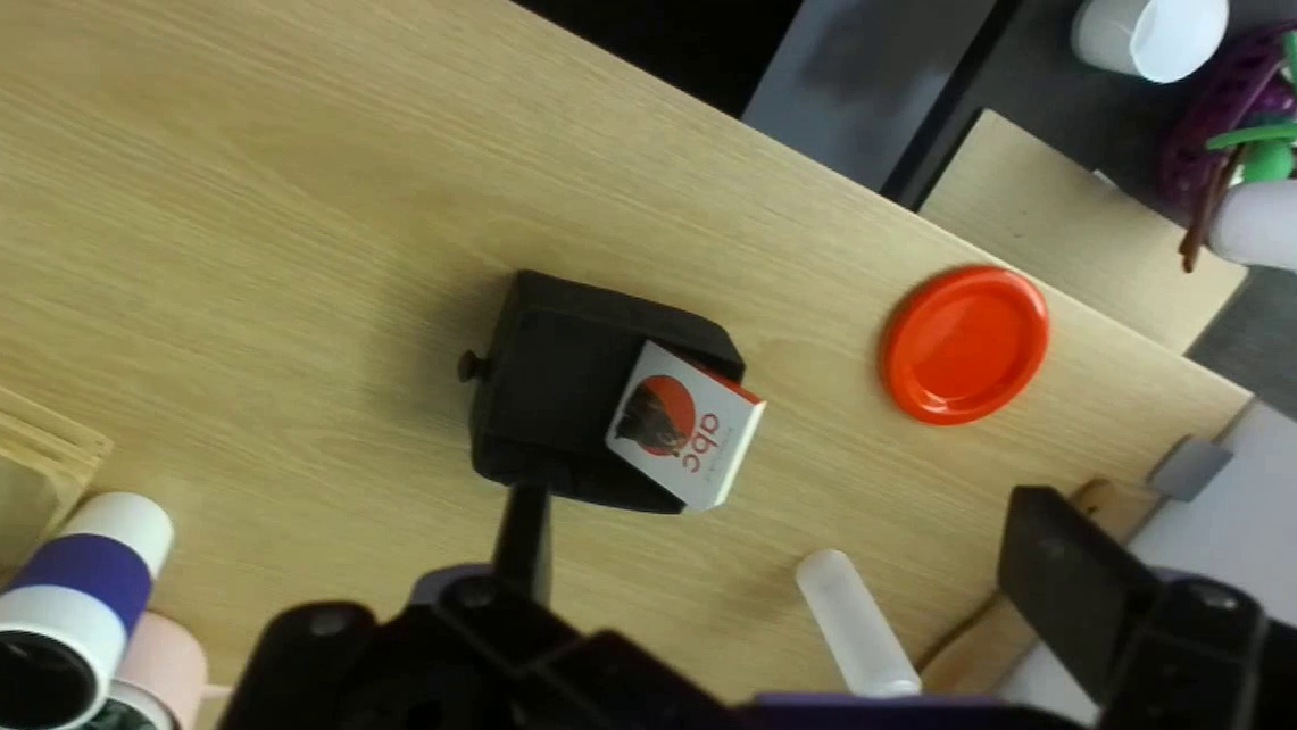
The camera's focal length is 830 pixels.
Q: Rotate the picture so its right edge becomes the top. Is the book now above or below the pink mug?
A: Above.
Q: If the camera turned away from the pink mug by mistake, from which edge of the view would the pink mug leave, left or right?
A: Left.
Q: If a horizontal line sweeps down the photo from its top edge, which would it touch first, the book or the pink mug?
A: The book.
